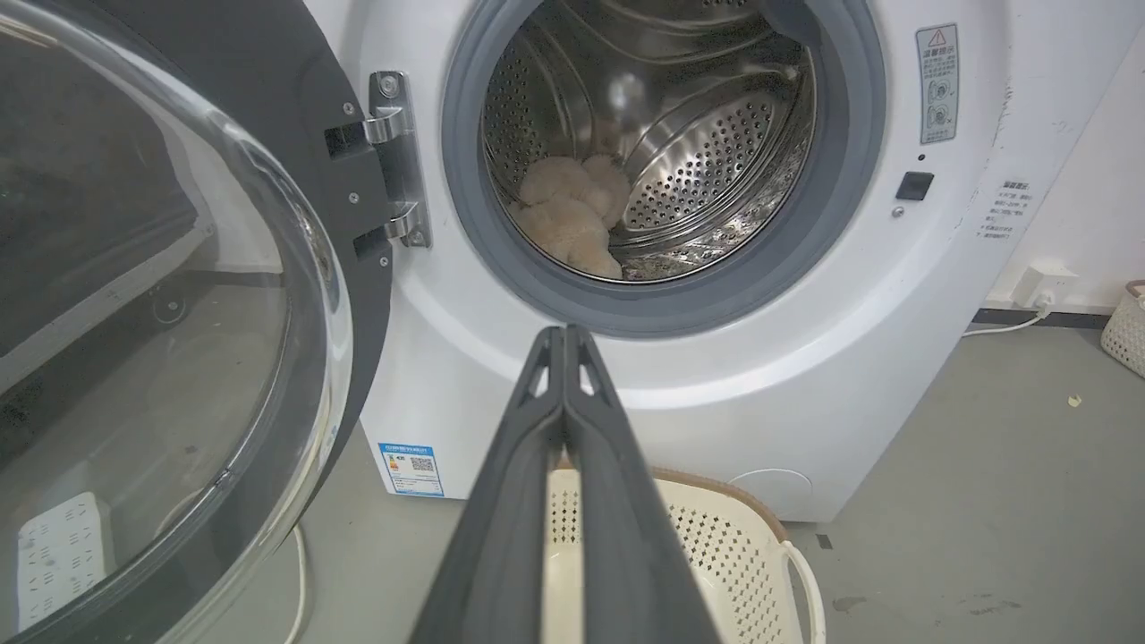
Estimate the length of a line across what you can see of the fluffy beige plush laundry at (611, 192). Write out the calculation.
Actual span ≈ 10.2 cm
Edge pixels: (598, 155), (621, 217)
Span in the image = √((621 − 598)² + (217 − 155)²) = 66 px
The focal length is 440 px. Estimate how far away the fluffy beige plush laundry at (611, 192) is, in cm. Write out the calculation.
Depth = focal length × actual span / span in the image = 440 × 10.2 / 66 = 68.0 cm
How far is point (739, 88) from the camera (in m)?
0.634
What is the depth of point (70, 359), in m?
0.196
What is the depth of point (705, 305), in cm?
41.2
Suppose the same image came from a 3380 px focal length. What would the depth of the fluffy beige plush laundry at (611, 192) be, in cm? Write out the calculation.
Depth = focal length × actual span / span in the image = 3380 × 10.2 / 66 = 522.4 cm
